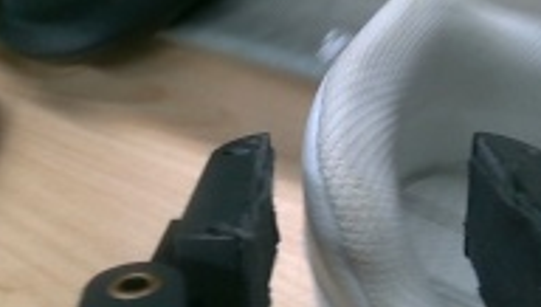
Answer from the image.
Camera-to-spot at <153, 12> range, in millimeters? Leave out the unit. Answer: 247
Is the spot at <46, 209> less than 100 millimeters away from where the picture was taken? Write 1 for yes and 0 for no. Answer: 0
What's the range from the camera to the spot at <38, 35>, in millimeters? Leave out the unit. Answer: 249
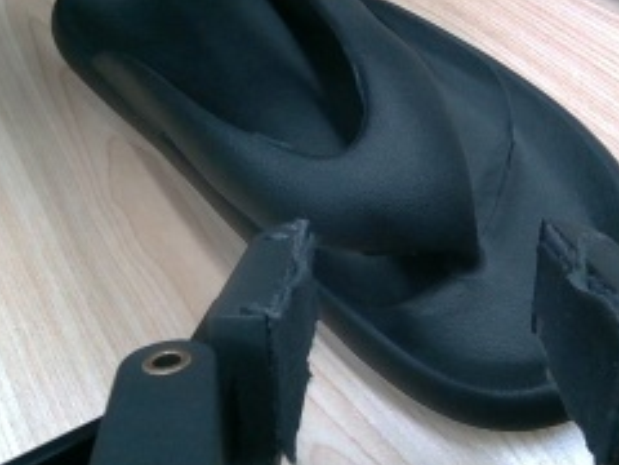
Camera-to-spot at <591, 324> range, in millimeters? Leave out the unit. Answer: 77
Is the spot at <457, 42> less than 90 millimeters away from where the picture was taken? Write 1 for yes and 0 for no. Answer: 0
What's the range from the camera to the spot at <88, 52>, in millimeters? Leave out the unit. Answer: 243
